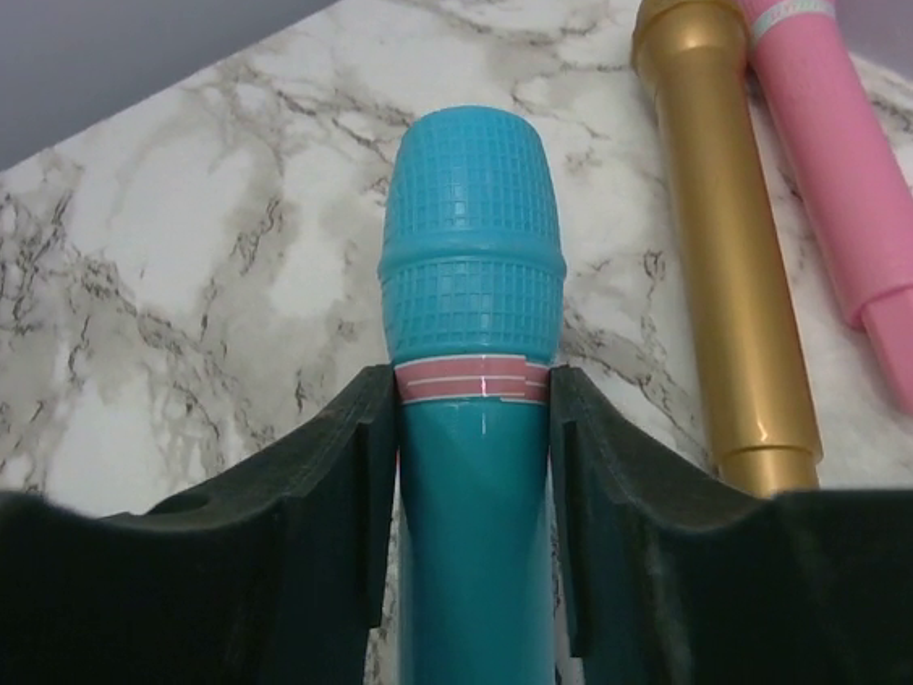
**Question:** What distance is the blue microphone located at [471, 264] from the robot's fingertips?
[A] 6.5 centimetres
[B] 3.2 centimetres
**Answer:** [B] 3.2 centimetres

